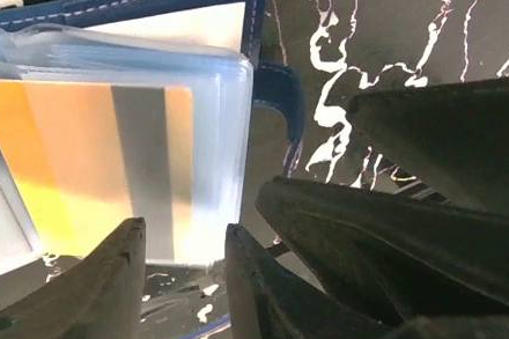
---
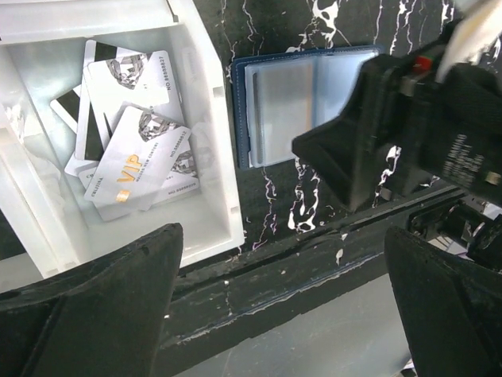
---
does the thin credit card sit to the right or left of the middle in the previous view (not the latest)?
left

